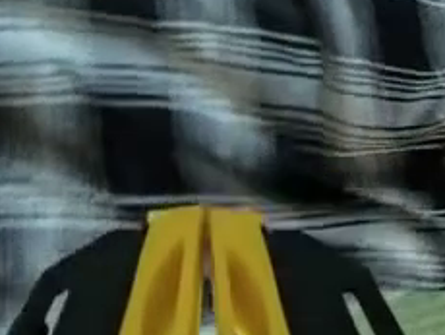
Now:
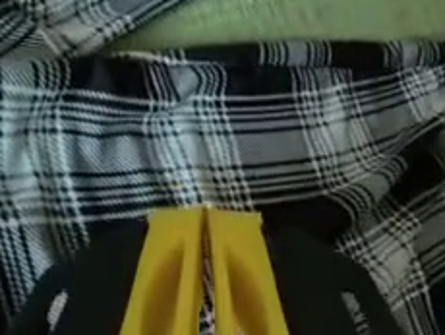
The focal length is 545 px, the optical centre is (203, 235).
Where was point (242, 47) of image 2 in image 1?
out of view
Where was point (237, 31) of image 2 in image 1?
out of view
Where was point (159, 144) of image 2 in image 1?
out of view
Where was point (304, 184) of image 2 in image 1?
out of view
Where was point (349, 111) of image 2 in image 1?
out of view
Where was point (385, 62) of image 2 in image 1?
out of view
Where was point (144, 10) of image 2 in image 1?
out of view
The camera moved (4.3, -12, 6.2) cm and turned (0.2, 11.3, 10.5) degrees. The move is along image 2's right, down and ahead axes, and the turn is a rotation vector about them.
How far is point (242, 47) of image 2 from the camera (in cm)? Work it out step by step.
Match in image 1: out of view, so can't triangulate
Depth by eye ≈ 20.8 cm
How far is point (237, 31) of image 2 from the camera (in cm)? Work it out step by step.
Match in image 1: out of view, so can't triangulate
Depth by eye ≈ 20.9 cm
